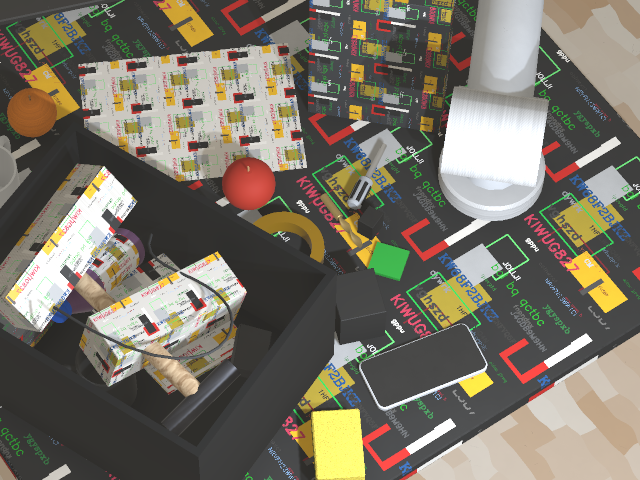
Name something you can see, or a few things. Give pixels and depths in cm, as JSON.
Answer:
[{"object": "phone", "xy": [422, 366], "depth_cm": 310.4}, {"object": "tile", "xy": [388, 261], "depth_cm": 318.5}]

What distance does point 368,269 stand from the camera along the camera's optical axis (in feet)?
10.196

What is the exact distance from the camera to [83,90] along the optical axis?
3.324m

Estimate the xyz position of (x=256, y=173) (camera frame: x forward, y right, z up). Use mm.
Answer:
(3183, -85, 89)

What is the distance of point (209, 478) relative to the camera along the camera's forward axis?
288.9 cm

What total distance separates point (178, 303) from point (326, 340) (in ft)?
0.711

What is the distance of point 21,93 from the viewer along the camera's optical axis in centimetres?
325.0

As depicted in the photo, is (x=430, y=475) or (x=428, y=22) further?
(x=430, y=475)

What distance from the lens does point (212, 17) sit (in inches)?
133.47

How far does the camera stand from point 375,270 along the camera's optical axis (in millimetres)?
3178

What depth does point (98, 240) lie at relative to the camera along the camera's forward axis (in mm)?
2978

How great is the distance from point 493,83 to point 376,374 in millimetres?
415

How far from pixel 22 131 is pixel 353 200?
46.2 cm

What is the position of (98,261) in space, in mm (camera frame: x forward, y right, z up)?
(3027, -282, -27)

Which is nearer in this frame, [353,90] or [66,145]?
[66,145]

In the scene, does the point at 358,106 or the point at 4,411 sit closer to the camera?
the point at 4,411

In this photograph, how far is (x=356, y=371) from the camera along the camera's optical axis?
3108mm

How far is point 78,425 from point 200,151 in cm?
49.3
